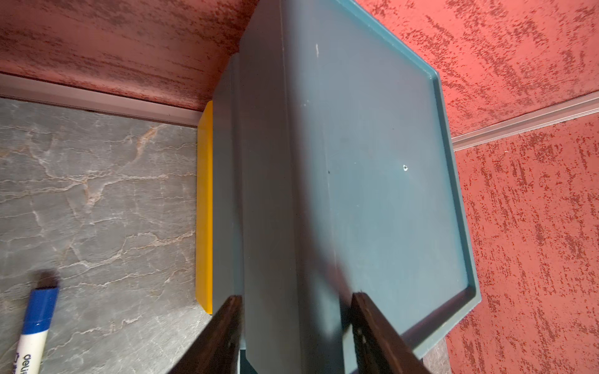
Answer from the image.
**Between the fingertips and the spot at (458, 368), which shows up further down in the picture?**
the spot at (458, 368)

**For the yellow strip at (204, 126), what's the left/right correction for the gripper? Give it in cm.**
10.5 to the left

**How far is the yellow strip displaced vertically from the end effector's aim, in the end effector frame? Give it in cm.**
3.6 up

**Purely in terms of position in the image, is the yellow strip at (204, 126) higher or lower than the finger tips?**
higher

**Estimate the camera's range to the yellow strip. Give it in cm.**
24.0

